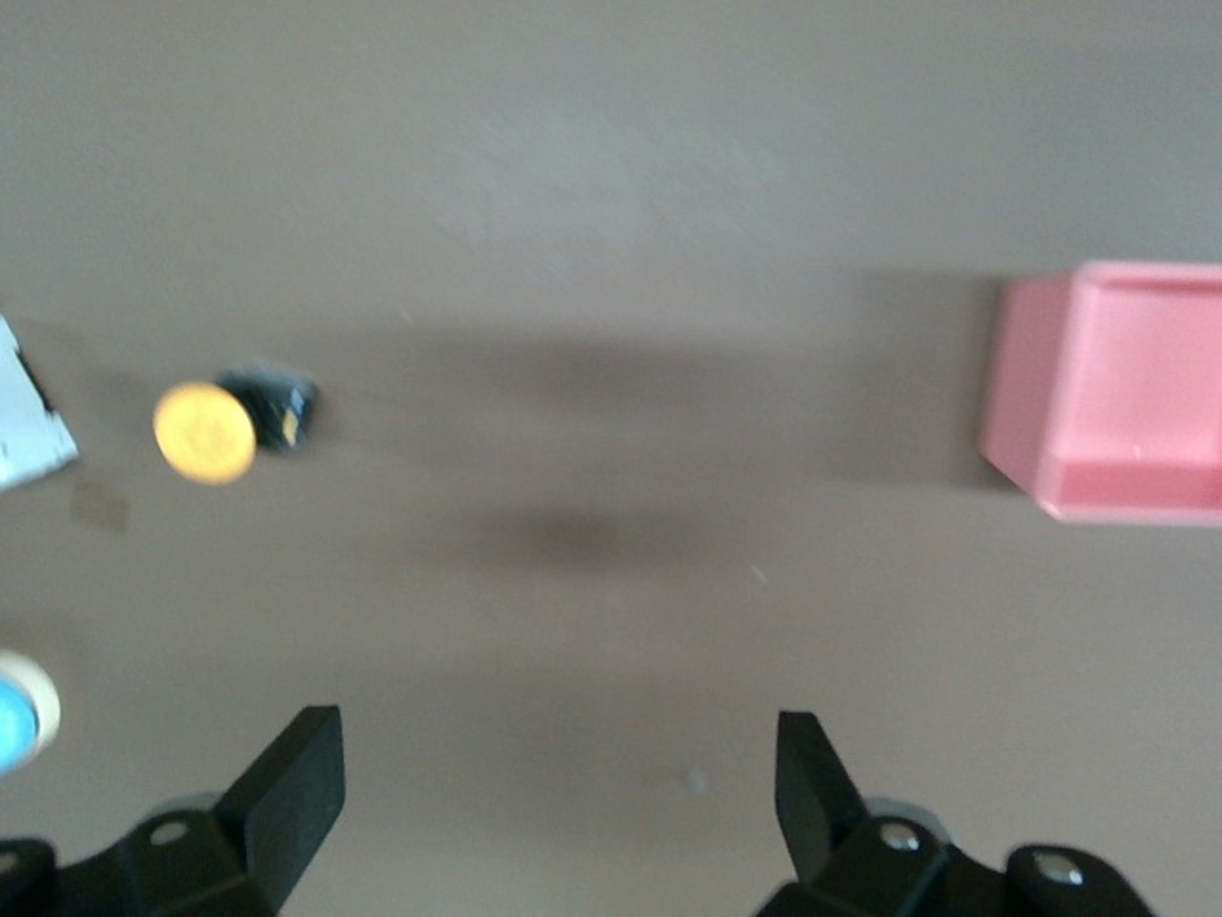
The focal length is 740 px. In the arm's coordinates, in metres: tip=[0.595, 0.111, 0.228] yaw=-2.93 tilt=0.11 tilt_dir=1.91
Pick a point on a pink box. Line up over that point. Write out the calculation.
Pink box: at (1117, 390)
Spot straight below the gripper: (584, 475)
Error right in the image: about 0.281 m
Error up in the image: about 0.042 m
Image right, in the arm's axes = (cos(yaw), sin(yaw)) = (cos(-2.93), sin(-2.93)) = (-0.978, -0.210)
Image up, in the arm's axes = (-sin(yaw), cos(yaw)) = (0.210, -0.978)
Move = error right * image right + error up * image up = 0.281 * (-0.978, -0.210) + 0.042 * (0.210, -0.978) = (-0.266, -0.100) m
New position = tip + move = (0.595, 0.111) + (-0.266, -0.100) = (0.329, 0.011) m
Distance to move = sqrt((-0.266)^2 + (-0.100)^2) = 0.284 m
Lined up before moving (within 0.02 m)? 0.284 >= 0.02, so no
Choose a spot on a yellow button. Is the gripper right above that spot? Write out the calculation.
Yellow button: at (205, 432)
Spot straight below the gripper: (584, 475)
Error right in the image: about -0.153 m
Error up in the image: about 0.041 m
Image right, in the arm's axes = (cos(yaw), sin(yaw)) = (cos(-2.93), sin(-2.93)) = (-0.978, -0.210)
Image up, in the arm's axes = (-sin(yaw), cos(yaw)) = (0.210, -0.978)
Move = error right * image right + error up * image up = -0.153 * (-0.978, -0.210) + 0.041 * (0.210, -0.978) = (0.158, -0.008) m
New position = tip + move = (0.595, 0.111) + (0.158, -0.008) = (0.753, 0.103) m
Distance to move = sqrt(0.158^2 + (-0.008)^2) = 0.158 m
Lined up (within 0.02 m)? 0.158 >= 0.02, so no
